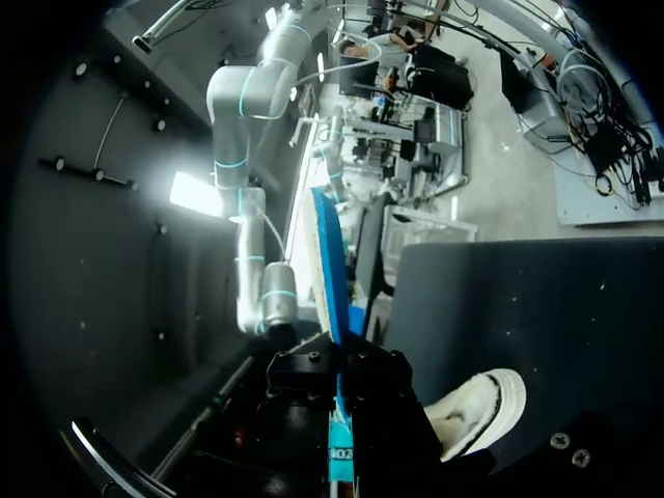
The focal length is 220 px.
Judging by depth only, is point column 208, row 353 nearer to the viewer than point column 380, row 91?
nope
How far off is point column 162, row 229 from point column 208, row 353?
253 cm
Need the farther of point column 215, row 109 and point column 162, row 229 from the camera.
point column 162, row 229
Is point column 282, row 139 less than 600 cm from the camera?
yep
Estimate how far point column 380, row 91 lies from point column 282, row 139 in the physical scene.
366 cm
